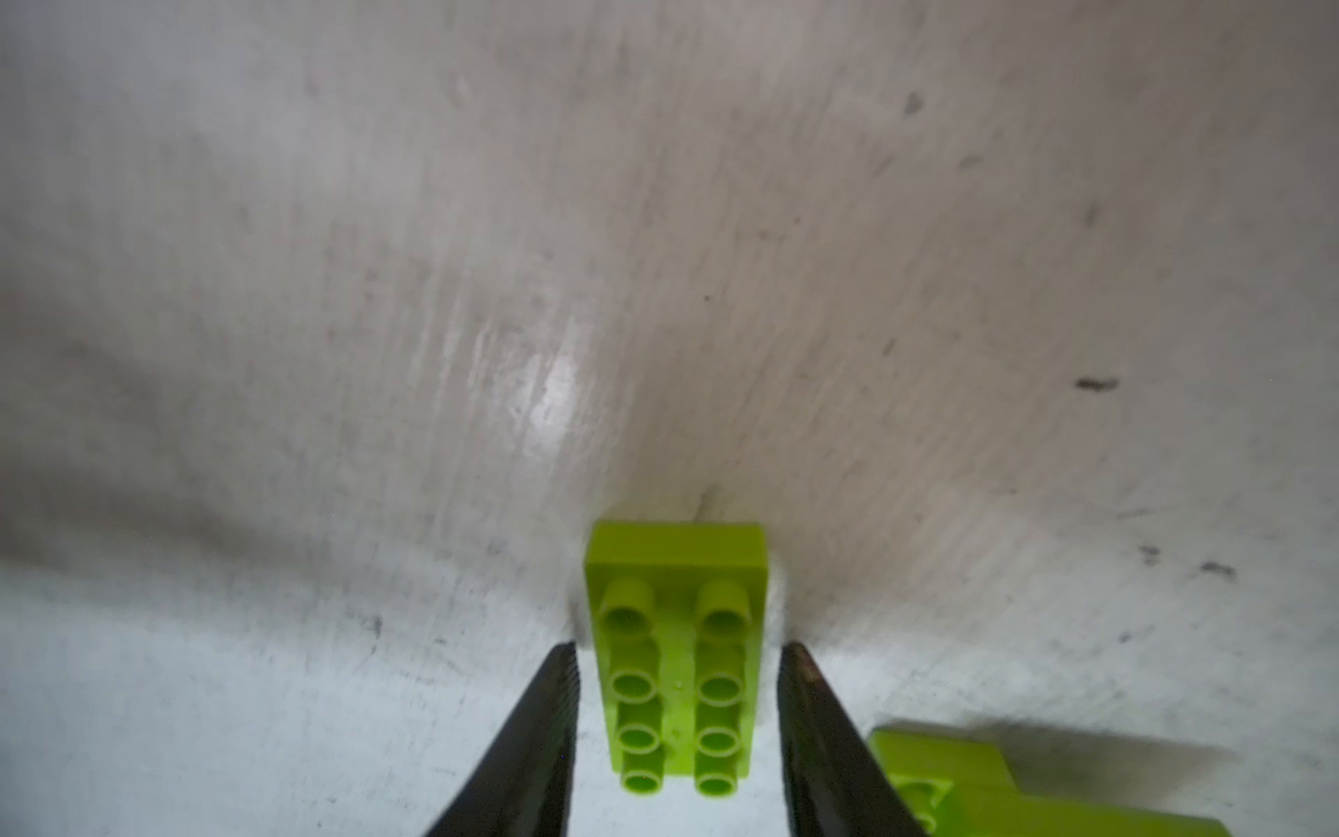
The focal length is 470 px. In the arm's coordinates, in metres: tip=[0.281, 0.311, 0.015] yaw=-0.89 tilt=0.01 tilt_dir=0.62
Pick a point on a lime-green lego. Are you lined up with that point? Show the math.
Lime-green lego: at (676, 579)
Where the gripper would land: (683, 676)
Offset right in the picture ≈ -0.002 m
Offset up in the picture ≈ 0.028 m
Picture right, in the arm's axes = (cos(yaw), sin(yaw)) = (cos(-0.89), sin(-0.89)) = (0.629, -0.777)
Picture up, in the arm's axes = (-sin(yaw), cos(yaw)) = (0.777, 0.629)
Move = offset right × picture right + offset up × picture up = -0.002 × (0.629, -0.777) + 0.028 × (0.777, 0.629) = (0.020, 0.019) m
Goal = tip + move = (0.281, 0.311) + (0.020, 0.019) = (0.301, 0.330) m
Distance to move = √(0.020² + 0.019²) = 0.028 m
Lined up (within 0.02 m)? 0.028 ≥ 0.02, so no
